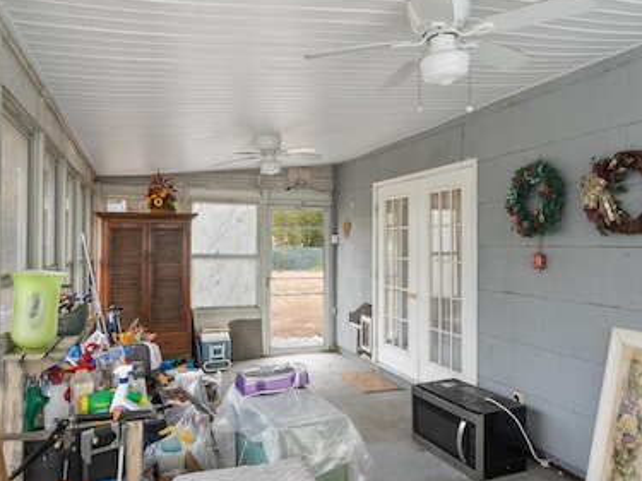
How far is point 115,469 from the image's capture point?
7.15 ft

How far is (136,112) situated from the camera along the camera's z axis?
12.7 feet

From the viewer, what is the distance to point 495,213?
13.0 ft

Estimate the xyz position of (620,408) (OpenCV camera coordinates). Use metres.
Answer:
(1.71, 0.96, 2.80)

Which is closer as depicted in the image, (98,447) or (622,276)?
(98,447)

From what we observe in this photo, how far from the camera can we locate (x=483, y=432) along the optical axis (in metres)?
3.26

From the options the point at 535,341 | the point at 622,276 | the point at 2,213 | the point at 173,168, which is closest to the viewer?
the point at 2,213

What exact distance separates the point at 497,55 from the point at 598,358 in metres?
1.94

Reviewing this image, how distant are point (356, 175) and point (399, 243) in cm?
140

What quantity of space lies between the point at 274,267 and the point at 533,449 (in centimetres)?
438

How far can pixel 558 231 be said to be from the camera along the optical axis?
338 centimetres

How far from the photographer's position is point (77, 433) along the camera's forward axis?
2.04 m

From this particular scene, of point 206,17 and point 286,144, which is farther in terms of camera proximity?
point 286,144

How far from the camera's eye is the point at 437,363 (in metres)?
4.79

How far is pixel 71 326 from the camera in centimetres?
290

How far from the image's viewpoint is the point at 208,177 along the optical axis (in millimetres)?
6909

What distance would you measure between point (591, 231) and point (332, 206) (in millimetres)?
4473

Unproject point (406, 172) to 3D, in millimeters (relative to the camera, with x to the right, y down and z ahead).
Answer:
(907, -710, 5360)

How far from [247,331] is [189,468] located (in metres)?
4.31

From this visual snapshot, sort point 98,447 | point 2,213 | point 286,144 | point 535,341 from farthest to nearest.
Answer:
point 286,144, point 535,341, point 2,213, point 98,447

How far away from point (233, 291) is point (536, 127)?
4647 millimetres

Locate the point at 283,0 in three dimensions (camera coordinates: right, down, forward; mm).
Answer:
(-154, -1006, 2207)
